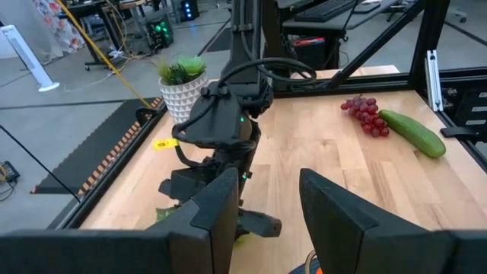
how long the cucumber at column 421, row 137 in real life
around 151 mm
For a 100 mm opening, is the cucumber at column 421, row 137 narrow enough? True or false?
true
How far off is the cucumber at column 421, row 137 from whoever took this picture?
around 472 mm
